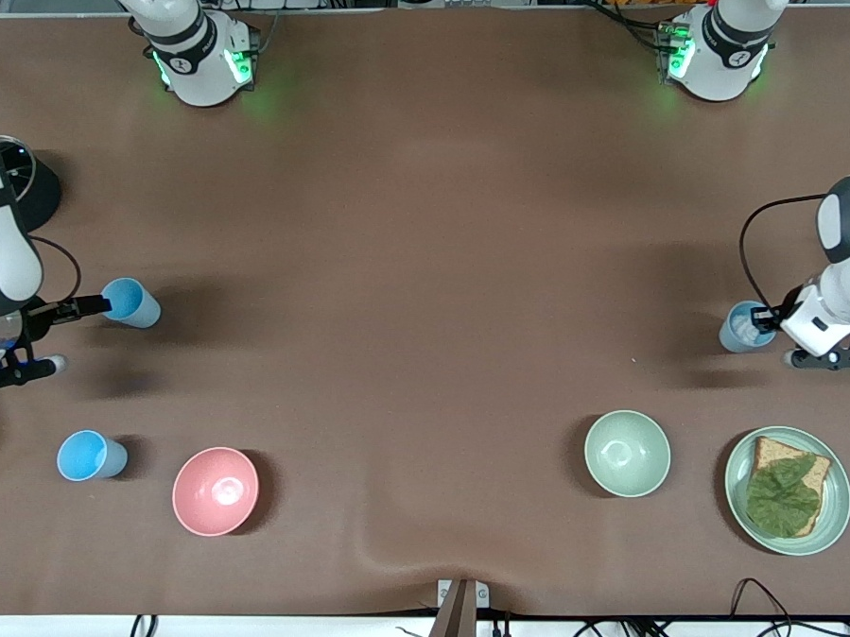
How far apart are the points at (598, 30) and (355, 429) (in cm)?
96.1
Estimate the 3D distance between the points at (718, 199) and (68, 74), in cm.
134.9
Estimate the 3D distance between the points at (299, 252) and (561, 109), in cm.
59.3
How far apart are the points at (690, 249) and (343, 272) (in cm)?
64.1
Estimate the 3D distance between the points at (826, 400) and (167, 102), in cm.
136.7
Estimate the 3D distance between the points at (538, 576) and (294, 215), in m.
0.763
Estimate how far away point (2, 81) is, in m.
1.312
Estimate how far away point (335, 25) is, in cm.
134.2
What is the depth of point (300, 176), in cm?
122.0
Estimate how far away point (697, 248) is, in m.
1.148
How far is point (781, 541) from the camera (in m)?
0.954
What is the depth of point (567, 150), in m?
1.224
